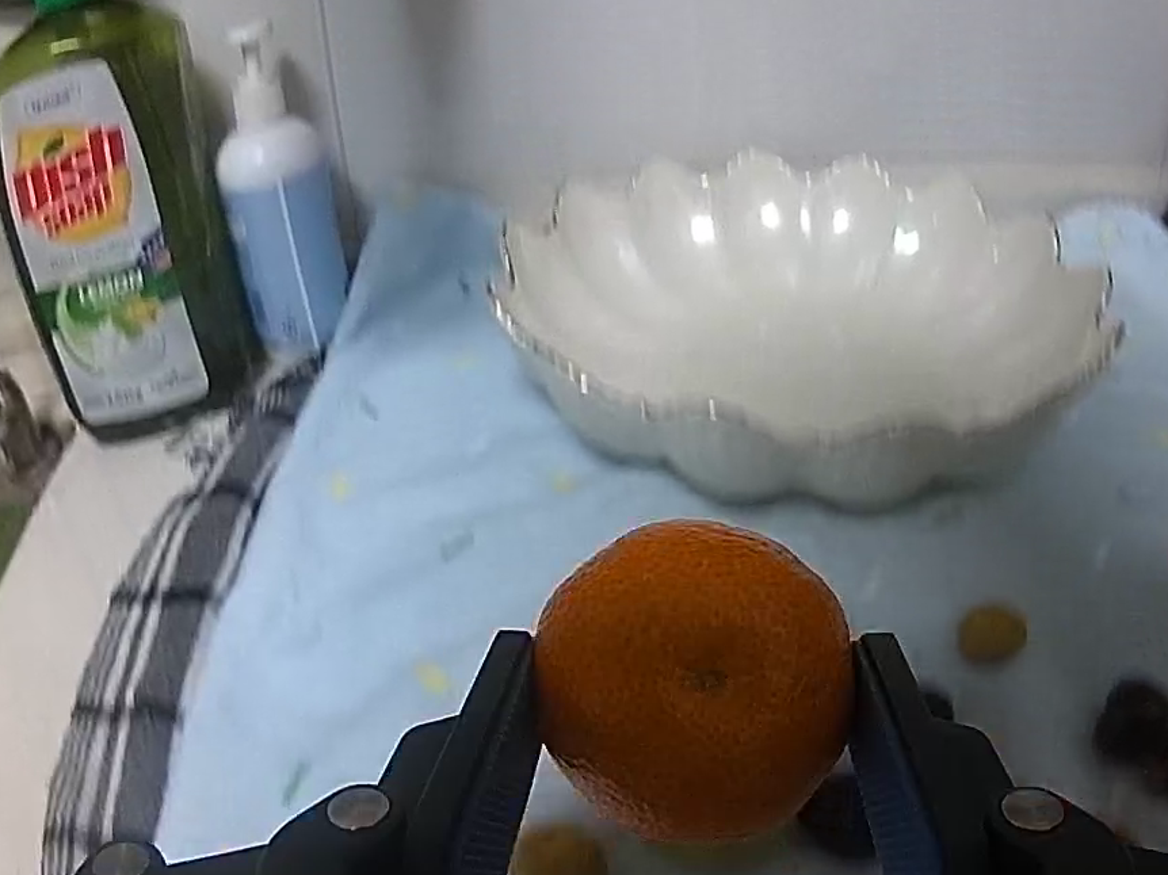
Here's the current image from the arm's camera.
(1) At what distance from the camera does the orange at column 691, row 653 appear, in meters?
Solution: About 0.100 m.
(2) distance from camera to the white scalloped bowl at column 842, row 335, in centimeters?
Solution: 42.5 cm from the camera.
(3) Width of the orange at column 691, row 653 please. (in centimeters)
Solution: Best guess: 4.1 cm.
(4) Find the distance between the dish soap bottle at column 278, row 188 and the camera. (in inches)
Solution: Depth: 14.0 in.
